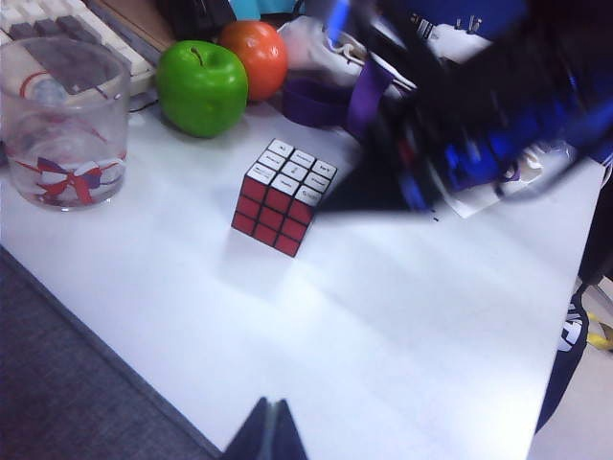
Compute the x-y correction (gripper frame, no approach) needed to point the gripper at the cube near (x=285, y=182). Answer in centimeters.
left by 1.3 cm and down by 3.7 cm
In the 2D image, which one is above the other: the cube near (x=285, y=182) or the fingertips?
the cube near (x=285, y=182)
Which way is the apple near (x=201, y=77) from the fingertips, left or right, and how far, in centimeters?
left by 8.5 cm
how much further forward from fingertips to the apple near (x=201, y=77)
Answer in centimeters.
30.3 cm
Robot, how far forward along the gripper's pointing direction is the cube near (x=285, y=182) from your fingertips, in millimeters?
215 mm
